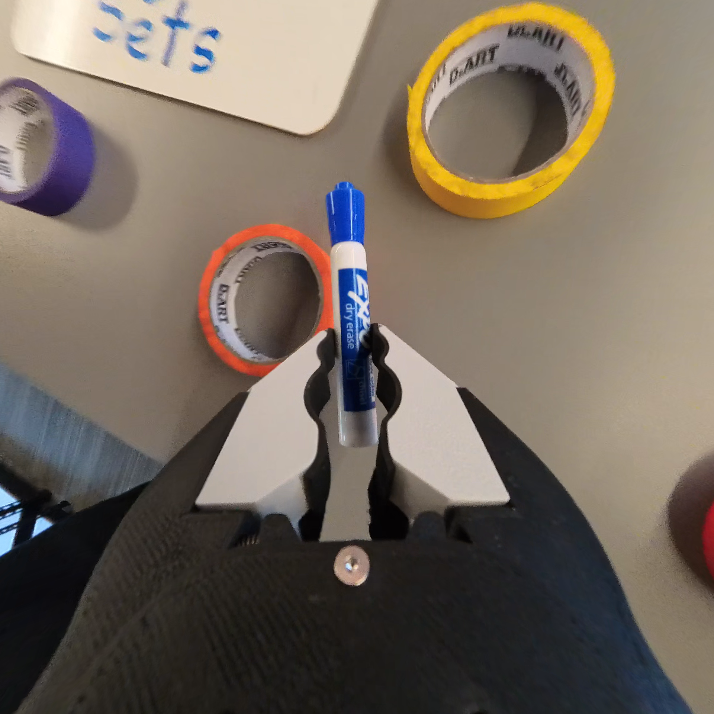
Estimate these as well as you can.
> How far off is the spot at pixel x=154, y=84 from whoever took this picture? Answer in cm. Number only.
23.1
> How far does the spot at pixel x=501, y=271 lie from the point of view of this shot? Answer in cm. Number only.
18.0
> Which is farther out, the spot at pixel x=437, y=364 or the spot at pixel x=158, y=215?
spot at pixel x=158, y=215
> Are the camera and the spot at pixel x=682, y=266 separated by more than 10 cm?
yes
